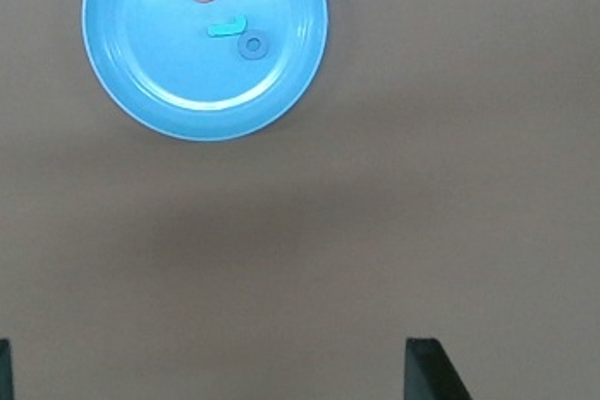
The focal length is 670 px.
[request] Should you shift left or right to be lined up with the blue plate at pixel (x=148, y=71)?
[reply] Left
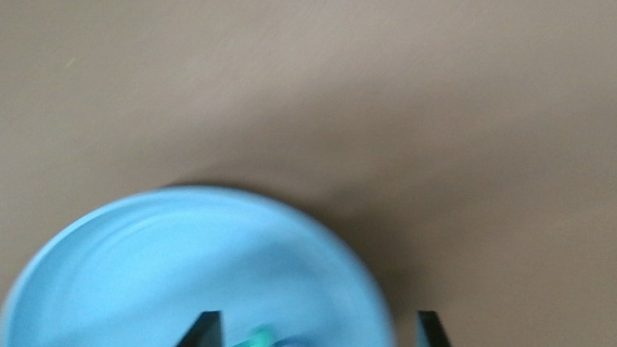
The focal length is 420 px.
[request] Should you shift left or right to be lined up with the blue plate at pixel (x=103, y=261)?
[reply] Left
